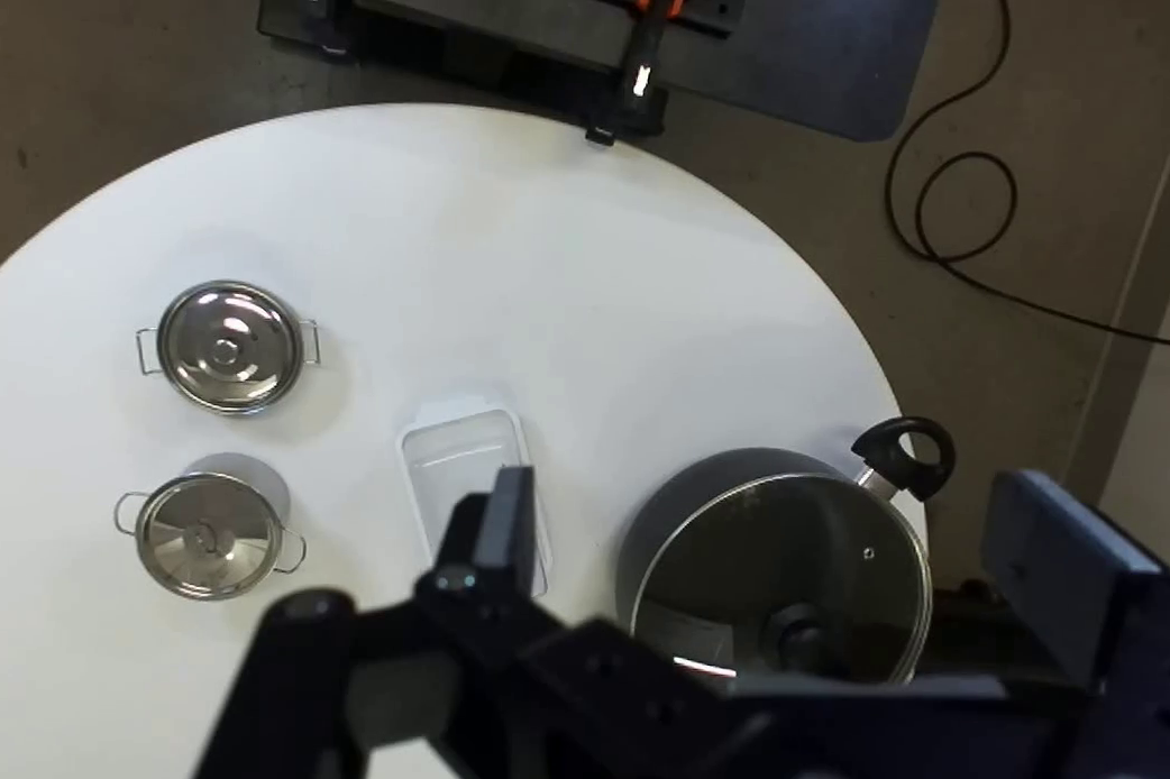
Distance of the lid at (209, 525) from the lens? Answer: 0.564 m
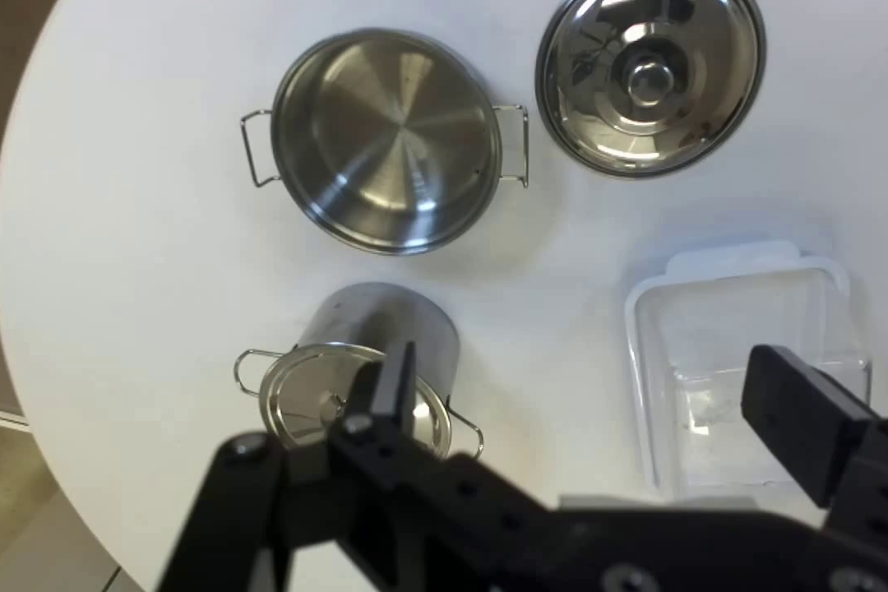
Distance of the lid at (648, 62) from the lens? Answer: 0.260 m
